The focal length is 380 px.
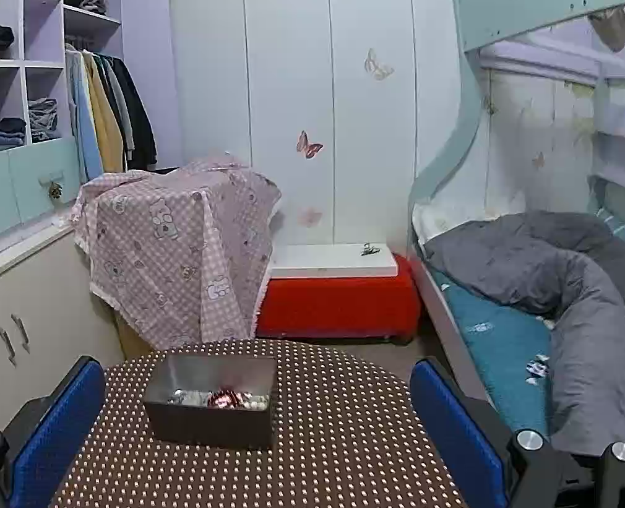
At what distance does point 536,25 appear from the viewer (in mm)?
882

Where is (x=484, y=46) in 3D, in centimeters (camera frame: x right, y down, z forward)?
(75.4, -85.5, 131.9)

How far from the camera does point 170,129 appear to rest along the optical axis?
1.649 m

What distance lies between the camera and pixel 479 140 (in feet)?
5.638

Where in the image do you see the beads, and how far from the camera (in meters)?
[228,398], 0.457 meters

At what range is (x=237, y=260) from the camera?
1356 millimetres

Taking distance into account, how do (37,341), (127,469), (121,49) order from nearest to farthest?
1. (127,469)
2. (37,341)
3. (121,49)

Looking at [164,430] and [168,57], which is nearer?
[164,430]

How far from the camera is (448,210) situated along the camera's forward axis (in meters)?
1.778

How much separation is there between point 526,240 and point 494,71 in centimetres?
85.4

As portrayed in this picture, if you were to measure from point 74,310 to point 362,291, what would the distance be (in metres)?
1.137

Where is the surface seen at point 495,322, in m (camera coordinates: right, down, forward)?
(0.597, 0.214, 1.119)

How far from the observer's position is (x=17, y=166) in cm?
87.9

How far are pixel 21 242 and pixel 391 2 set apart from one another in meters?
1.814

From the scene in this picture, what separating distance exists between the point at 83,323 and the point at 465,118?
184.6 centimetres

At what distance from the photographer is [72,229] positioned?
106.4 centimetres

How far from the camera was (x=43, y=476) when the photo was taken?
6.0 cm

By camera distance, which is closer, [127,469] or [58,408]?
[58,408]
